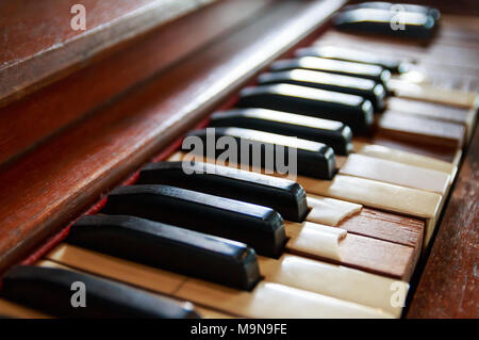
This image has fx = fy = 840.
Estimate how far from the lens the black piano key near x=168, y=247 is. [inches]
Answer:
13.9
